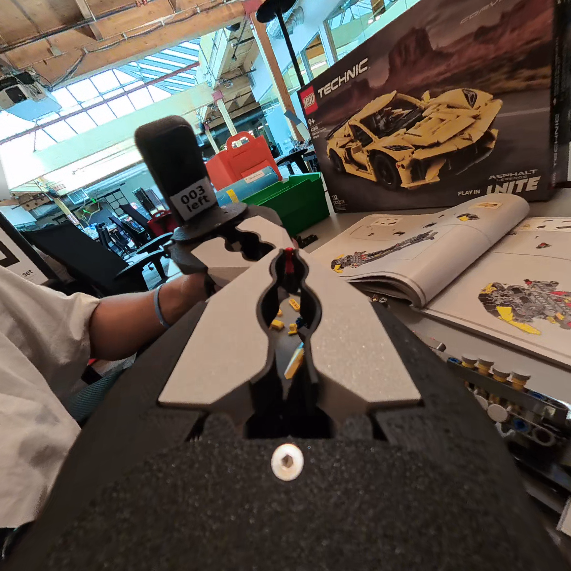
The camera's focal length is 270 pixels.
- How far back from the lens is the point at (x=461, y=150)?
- 35.6 cm
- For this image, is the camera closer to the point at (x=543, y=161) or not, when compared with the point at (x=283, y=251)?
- no
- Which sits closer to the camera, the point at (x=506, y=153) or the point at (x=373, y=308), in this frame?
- the point at (x=373, y=308)
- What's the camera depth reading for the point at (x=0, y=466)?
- 20.8 cm
